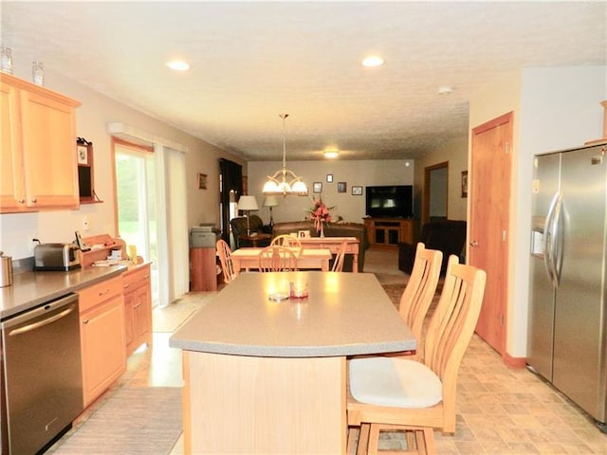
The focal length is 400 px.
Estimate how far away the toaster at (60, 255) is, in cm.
281.1
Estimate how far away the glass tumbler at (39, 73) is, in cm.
261.9
